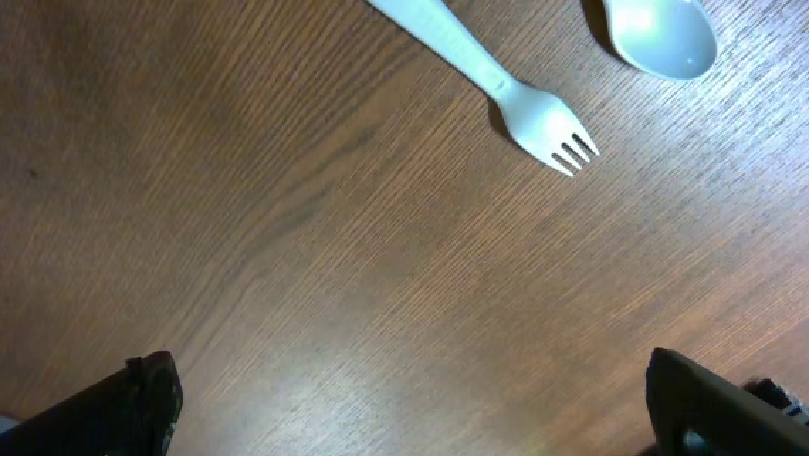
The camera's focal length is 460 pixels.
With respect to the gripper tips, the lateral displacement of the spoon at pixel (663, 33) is 106mm right.
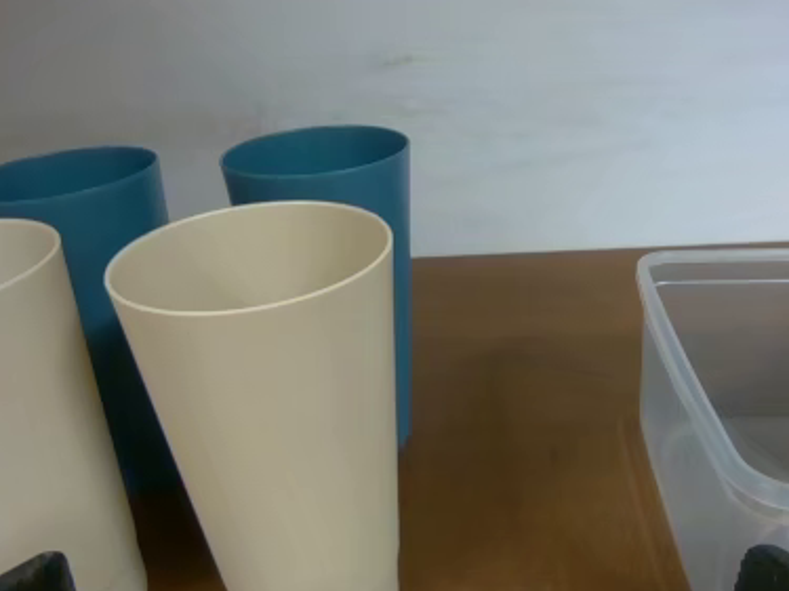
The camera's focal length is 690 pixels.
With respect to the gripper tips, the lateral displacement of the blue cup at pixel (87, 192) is 136mm left.
